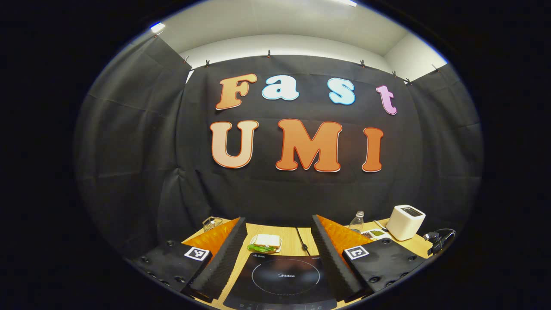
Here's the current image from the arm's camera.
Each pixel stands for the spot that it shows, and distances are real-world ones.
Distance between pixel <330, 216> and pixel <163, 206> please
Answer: 103.9 centimeters
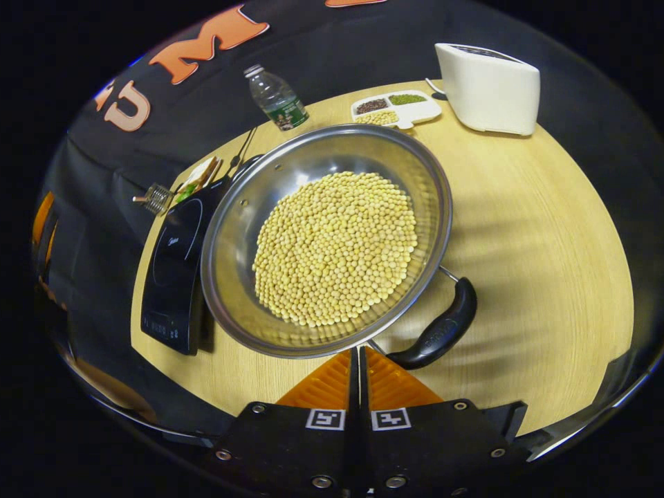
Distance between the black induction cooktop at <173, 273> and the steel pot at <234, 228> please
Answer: 15.4 centimeters
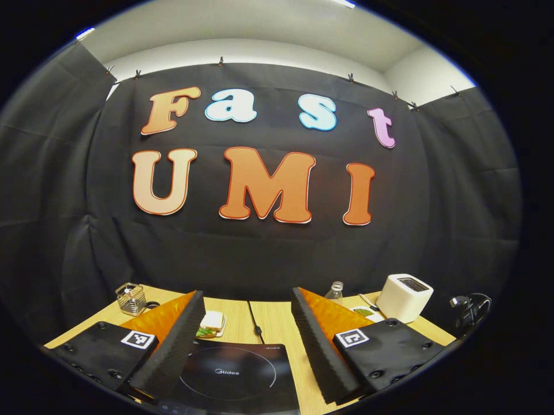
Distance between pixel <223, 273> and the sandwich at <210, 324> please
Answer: 29.4 centimeters
